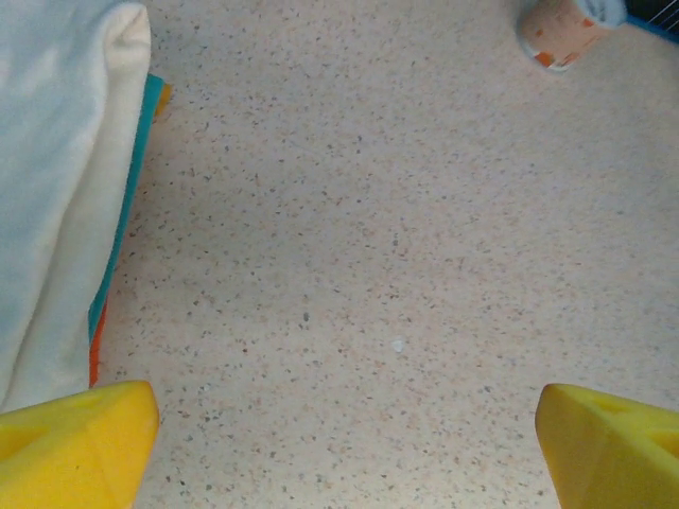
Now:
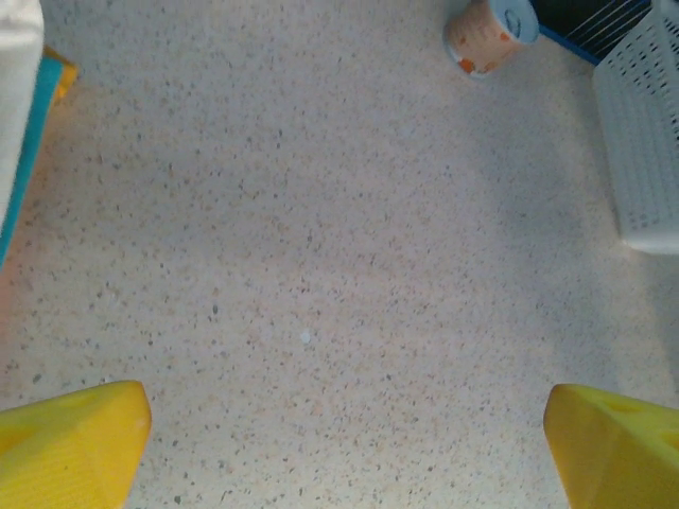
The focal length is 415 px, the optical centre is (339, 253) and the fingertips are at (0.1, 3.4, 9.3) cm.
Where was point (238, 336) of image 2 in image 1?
[329, 344]
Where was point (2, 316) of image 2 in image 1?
[111, 324]
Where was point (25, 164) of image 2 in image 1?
[131, 184]
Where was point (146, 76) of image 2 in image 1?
[231, 92]
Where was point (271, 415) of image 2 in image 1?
[366, 427]
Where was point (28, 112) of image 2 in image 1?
[134, 135]
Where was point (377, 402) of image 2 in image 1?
[476, 416]
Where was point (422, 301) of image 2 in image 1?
[517, 307]
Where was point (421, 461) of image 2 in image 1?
[530, 484]
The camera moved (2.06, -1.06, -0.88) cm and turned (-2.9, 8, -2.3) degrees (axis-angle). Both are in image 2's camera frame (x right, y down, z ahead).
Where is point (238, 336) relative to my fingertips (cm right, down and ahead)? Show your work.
In image 1: (329, 344)
Lens distortion: small
With the camera's turn undone = (329, 344) rotated by (2.9, -8, 2.3) degrees = (268, 322)
Parallax in x = 268 − 238 = 30 px
Pixels from centre = 268 − 339 = -71 px
Depth = (focal length × move right − pixels from centre × move ahead) / parallax = (415 × 2.06 − (-71) × (-0.88)) / 30 = (854.9 − 62.48) / 30 = 792.42 / 30 = 26.4 cm
Right of the camera = (x − centre x) × depth / focal length = (238 − 339) × 26.4 / 415 = -6.4 cm
Down from the camera = (y − centre y) × depth / focal length = (336 − 253) × 26.4 / 415 = 5.3 cm
From the fingertips = (right, down, depth) − fingertips = (-6.4, 5.3, 26.4) − (0.1, 3.4, 9.3) = (-6.5, 1.9, 17.1) cm
Between the fingers? no
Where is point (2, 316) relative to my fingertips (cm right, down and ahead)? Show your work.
In image 1: (111, 324)
Lens distortion: small, but the shift is too small to rely on once the turn is undone
Depth ≈ 20.4 cm
Right of the camera ≈ -16.8 cm
Down from the camera ≈ 3.1 cm
From the fingertips = (right, down, depth) − fingertips = (-16.8, 3.1, 20.4) − (0.1, 3.4, 9.3) = (-16.9, -0.3, 11.1) cm
Between the fingers? no
